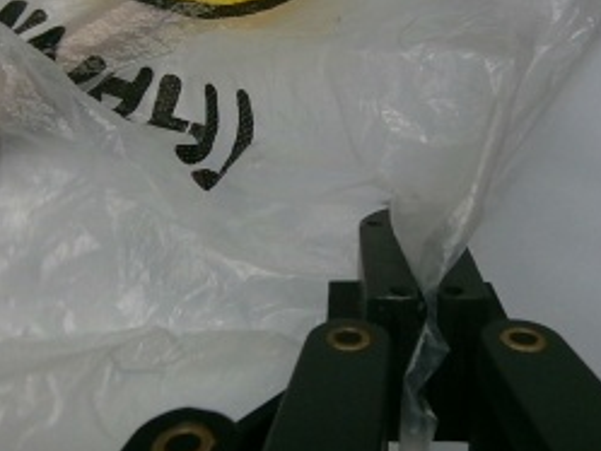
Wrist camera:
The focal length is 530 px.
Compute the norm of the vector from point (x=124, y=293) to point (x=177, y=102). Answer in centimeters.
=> 6.7 cm.
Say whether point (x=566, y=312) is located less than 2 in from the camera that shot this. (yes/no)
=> No.
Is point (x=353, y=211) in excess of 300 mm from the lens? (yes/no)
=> No.
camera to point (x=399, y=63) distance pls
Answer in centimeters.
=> 16.1 cm.
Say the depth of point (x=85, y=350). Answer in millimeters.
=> 120 mm.
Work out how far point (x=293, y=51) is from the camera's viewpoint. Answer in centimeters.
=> 17.1 cm.
